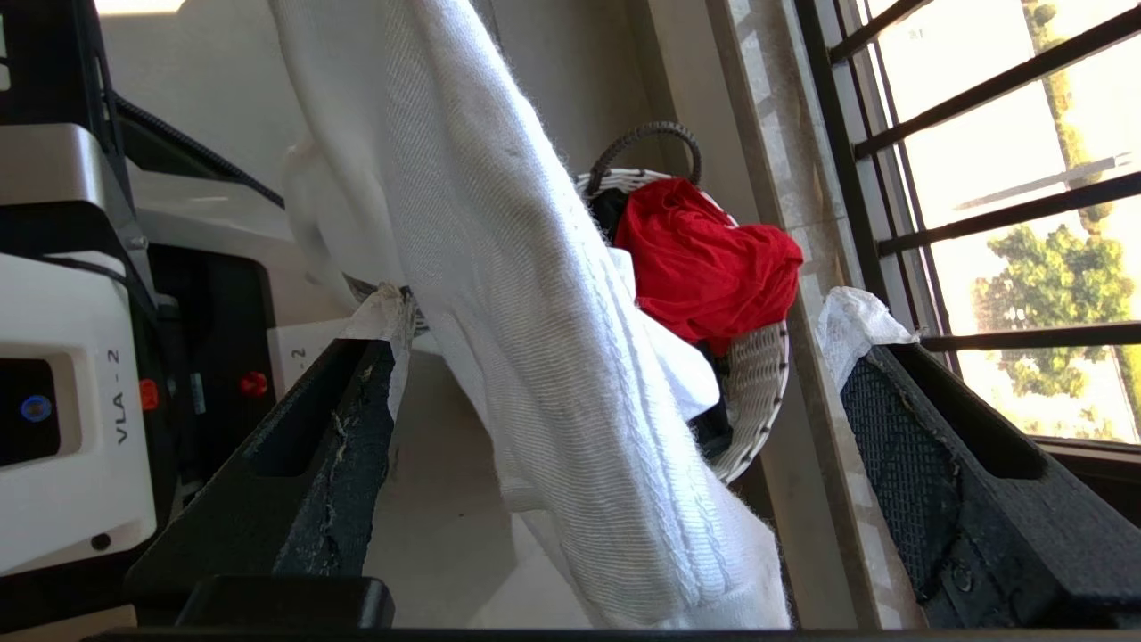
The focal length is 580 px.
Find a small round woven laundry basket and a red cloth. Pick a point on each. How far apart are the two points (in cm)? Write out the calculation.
Small round woven laundry basket: at (754, 382), depth ≈ 71.1 cm
Red cloth: at (715, 268), depth ≈ 62.0 cm
Gap across the image ≈ 14.7 cm
Depth gap = 71.1 - 62.0 = 9.1 cm
Total distance = sqrt(gap across the image^2 + depth gap^2) = sqrt(14.7^2 + 9.1^2) = 17.3 cm
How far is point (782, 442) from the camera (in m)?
0.89
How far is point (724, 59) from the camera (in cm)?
78.9
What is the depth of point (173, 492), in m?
0.41
